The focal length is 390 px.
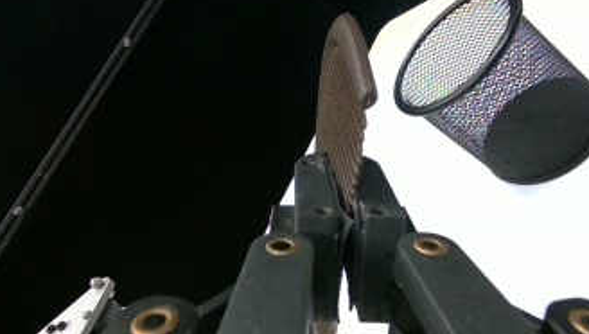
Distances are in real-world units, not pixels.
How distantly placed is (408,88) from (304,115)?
3.778 feet

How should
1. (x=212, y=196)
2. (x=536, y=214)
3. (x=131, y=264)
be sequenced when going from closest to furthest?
(x=536, y=214), (x=131, y=264), (x=212, y=196)

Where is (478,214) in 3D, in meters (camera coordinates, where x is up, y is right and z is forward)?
(-0.034, 0.132, 0.276)

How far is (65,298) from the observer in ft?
3.55

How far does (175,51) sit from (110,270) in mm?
674

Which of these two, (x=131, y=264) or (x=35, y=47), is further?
(x=131, y=264)

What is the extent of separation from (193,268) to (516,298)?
44.21 inches

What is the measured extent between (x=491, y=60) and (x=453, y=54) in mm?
75

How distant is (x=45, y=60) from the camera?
103.8 cm

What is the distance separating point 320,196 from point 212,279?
1247 millimetres

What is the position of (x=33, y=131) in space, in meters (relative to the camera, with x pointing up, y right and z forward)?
(0.092, -0.688, 1.030)

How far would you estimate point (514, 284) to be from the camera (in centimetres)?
22.9

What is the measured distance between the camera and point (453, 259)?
0.07 m

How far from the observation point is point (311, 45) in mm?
1418

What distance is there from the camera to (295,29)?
138.4cm

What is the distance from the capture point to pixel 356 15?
1.54m

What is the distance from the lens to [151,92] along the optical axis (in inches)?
45.68

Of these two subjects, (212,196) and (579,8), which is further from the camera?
(212,196)

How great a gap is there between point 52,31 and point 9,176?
401 millimetres

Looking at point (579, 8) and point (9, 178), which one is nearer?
point (579, 8)

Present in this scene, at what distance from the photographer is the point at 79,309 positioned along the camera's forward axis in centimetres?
19.9

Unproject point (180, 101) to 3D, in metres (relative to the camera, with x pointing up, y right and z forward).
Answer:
(0.202, -0.350, 1.200)

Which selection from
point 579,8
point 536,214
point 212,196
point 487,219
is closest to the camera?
point 536,214
